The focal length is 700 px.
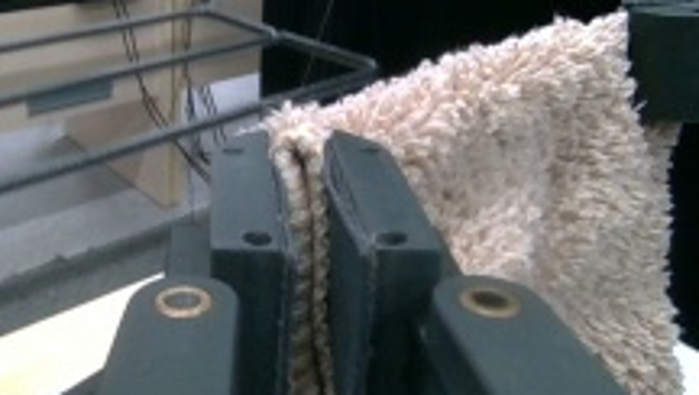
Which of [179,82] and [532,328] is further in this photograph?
[179,82]

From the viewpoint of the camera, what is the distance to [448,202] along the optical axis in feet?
0.385

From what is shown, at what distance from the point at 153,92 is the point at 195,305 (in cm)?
165.6

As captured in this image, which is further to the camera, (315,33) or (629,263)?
(315,33)

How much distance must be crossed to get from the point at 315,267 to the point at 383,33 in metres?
1.524

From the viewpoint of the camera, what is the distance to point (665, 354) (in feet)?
0.572

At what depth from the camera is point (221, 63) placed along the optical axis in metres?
1.765

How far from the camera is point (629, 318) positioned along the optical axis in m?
0.168

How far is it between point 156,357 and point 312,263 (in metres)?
0.035

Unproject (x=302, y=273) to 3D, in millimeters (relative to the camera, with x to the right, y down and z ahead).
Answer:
(-7, 10, 94)

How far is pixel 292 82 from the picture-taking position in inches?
61.01

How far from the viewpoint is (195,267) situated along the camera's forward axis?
87mm

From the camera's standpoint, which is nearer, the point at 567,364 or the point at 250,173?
the point at 567,364

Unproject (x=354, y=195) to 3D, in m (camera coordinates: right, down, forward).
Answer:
(0.000, 0.000, 0.089)

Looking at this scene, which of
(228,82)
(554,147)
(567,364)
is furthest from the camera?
(228,82)

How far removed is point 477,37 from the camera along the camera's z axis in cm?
147.8

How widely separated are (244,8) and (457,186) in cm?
169.6

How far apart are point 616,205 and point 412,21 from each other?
148.4 cm

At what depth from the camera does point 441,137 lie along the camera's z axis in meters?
0.116

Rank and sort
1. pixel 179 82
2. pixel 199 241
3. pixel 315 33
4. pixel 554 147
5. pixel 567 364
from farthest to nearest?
pixel 179 82 > pixel 315 33 > pixel 554 147 > pixel 199 241 > pixel 567 364

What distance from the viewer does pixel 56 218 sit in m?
1.701

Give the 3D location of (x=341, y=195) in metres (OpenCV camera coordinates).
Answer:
(-0.001, 0.000, 0.092)
